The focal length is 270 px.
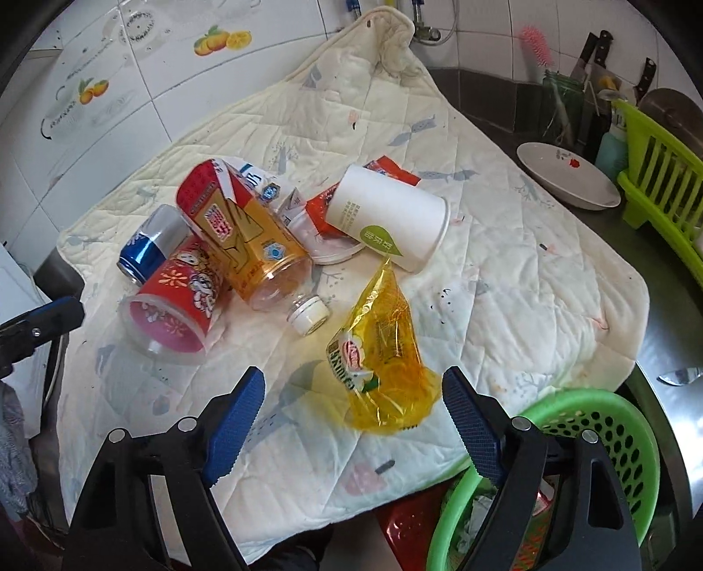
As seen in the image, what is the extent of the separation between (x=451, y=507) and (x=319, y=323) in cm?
18.0

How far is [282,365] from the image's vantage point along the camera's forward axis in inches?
7.91

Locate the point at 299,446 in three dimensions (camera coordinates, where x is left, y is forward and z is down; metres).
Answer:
(0.035, 0.162, 0.100)

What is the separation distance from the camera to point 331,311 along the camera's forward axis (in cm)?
22.3

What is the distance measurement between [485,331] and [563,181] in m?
0.32

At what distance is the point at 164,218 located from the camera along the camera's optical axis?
0.962ft

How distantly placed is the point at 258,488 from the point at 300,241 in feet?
0.74

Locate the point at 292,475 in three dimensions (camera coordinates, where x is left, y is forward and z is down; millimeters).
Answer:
(39, 151, 119)

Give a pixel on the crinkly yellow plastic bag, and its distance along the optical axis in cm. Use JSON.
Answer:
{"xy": [382, 360], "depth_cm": 17.1}

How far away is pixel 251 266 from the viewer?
0.600 feet

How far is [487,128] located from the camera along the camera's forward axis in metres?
0.44

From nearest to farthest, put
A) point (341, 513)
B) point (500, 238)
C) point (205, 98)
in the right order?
point (341, 513) < point (500, 238) < point (205, 98)

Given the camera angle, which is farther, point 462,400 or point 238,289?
point 238,289

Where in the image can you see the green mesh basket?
(612, 416)

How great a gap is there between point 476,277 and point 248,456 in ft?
0.76

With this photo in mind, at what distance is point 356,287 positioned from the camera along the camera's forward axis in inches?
9.13

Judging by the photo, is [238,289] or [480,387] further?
[238,289]

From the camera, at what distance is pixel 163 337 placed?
0.23m

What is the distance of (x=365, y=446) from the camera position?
0.16 m
